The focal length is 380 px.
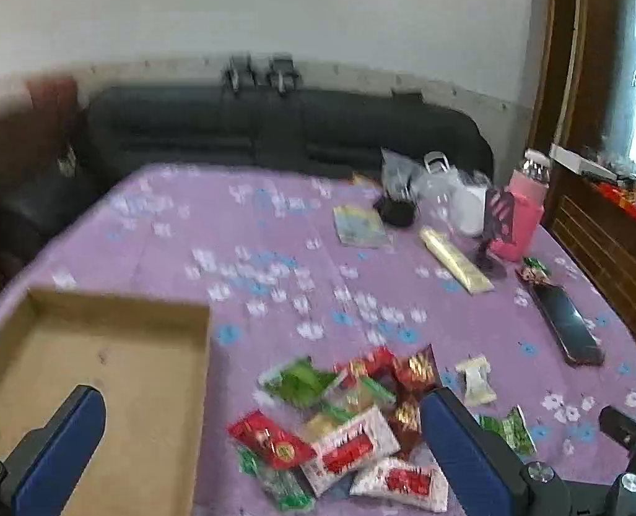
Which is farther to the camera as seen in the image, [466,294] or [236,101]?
[236,101]

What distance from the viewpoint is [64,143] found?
139.4cm

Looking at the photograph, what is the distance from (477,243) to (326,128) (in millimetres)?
1015

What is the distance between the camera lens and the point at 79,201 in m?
1.25

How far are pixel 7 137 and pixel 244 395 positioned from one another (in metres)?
1.42

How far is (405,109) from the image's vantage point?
5.084ft

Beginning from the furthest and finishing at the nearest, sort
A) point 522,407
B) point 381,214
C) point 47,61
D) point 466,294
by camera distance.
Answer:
point 47,61 → point 381,214 → point 466,294 → point 522,407

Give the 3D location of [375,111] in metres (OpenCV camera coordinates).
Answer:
(0.257, -0.621, 1.521)

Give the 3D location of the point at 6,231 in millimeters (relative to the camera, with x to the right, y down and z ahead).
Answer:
(-1091, -112, 1013)

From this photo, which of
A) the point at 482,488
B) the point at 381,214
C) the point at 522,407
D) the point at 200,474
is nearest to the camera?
the point at 482,488

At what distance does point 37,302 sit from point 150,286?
0.444 ft

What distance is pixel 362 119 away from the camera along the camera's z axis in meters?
1.50

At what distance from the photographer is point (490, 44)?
1534mm

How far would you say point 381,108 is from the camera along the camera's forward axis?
1531 mm

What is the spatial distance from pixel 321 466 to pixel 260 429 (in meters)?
0.06

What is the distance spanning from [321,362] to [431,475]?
0.495 feet

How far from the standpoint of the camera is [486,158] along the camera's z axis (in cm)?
159.2

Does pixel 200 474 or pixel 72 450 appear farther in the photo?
pixel 200 474

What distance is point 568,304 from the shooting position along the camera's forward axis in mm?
486

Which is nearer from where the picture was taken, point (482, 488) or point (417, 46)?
point (482, 488)

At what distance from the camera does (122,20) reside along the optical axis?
1370 millimetres

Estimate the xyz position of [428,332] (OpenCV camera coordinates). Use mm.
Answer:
(128, 83, 417)

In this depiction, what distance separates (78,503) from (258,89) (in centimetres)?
155.9
